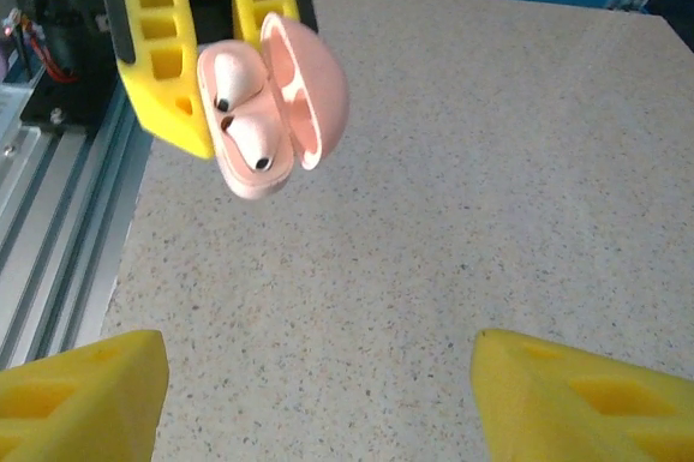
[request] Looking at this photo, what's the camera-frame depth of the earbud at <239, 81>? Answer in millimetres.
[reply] Maybe 135mm.
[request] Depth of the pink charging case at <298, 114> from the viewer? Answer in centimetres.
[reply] Somewhere near 14cm.
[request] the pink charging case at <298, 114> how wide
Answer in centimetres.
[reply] That'd be about 4cm.
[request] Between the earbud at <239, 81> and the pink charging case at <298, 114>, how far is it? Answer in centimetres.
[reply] ~2cm
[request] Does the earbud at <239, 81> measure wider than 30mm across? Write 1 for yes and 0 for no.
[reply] 0
